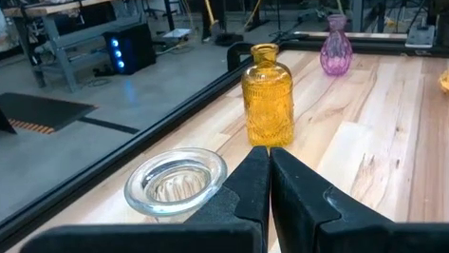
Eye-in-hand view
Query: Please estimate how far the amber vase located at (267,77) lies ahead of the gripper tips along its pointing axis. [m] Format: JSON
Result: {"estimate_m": 0.261}
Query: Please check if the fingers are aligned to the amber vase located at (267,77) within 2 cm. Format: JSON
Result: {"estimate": false}
